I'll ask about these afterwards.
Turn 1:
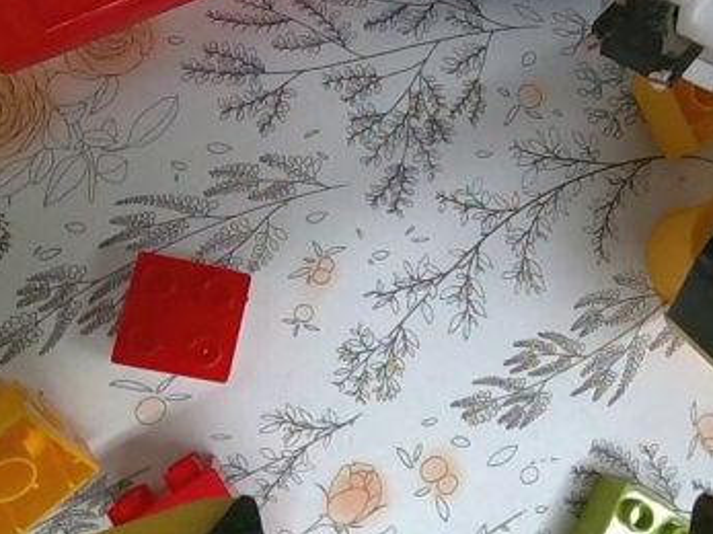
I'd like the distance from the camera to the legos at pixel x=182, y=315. Looks like 228 mm.
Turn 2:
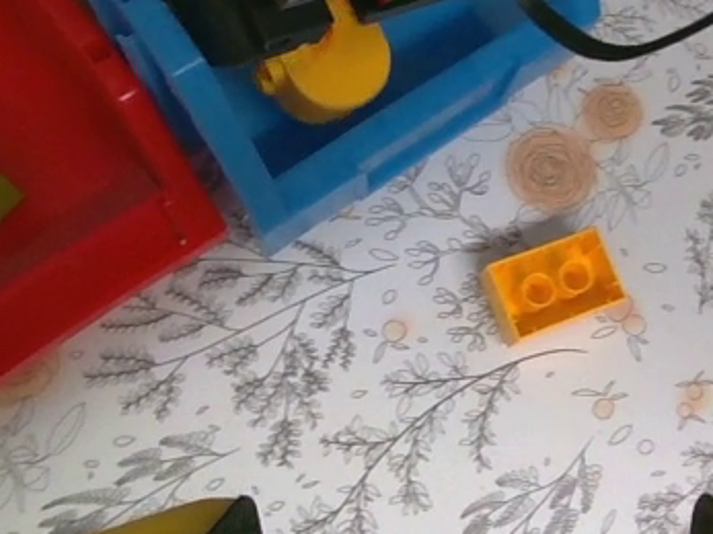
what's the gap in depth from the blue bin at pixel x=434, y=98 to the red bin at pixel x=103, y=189 45 mm more distance.
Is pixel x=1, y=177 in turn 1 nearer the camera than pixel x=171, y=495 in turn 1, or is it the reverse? I'd say pixel x=171, y=495 in turn 1.
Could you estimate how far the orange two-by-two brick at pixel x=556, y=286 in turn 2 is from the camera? I'd say 305 mm.
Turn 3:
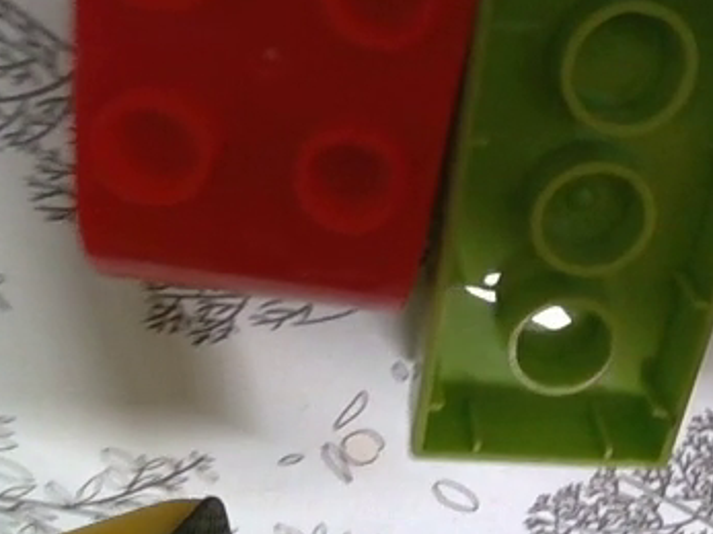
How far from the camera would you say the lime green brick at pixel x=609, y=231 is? The depth is 83 mm.
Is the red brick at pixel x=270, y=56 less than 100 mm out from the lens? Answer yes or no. yes
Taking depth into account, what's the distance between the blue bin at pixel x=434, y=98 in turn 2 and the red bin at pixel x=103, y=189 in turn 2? It's about 136 mm.
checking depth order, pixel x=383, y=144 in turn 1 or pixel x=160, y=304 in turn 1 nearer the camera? Pixel x=160, y=304 in turn 1 is the nearer one.
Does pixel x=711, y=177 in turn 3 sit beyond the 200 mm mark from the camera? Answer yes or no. no
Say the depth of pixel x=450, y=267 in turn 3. Roughly 86 mm from the viewpoint.
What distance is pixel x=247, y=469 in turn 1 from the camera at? Estimated at 246 mm.
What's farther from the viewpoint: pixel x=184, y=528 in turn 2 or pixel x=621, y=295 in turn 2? Pixel x=621, y=295 in turn 2.
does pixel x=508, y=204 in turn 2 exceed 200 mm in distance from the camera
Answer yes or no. yes
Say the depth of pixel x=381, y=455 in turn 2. Pixel x=381, y=455 in turn 2 sits about 308 mm away.
